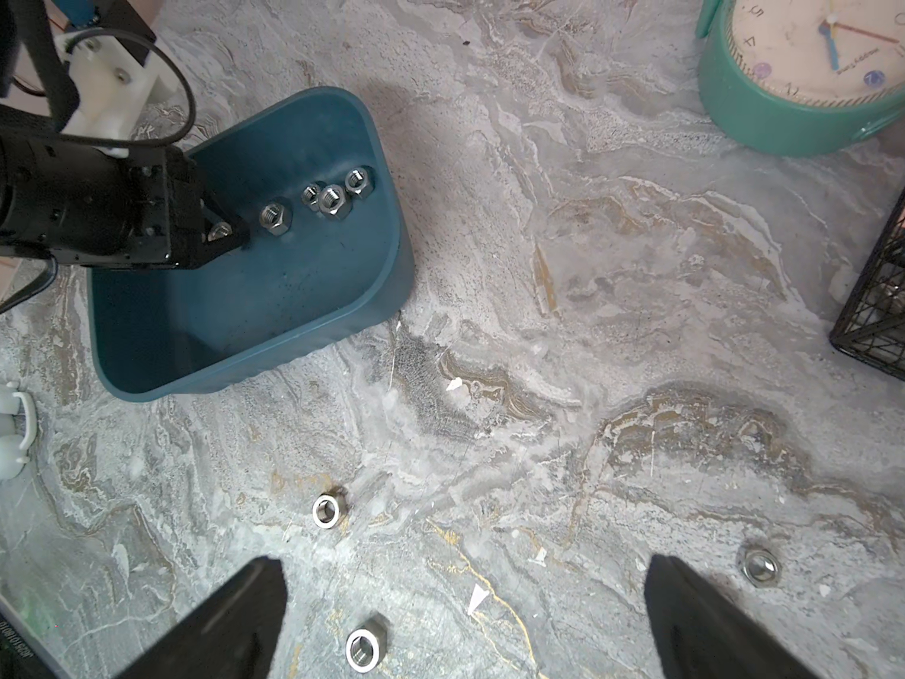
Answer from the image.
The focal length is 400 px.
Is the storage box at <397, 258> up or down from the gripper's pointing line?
up
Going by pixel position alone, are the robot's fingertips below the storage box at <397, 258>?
yes
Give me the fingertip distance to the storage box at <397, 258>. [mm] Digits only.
197
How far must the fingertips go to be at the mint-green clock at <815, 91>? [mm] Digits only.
319
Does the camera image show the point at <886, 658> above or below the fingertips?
below
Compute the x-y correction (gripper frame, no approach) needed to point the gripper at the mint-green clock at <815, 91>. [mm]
right: 206 / up: 111
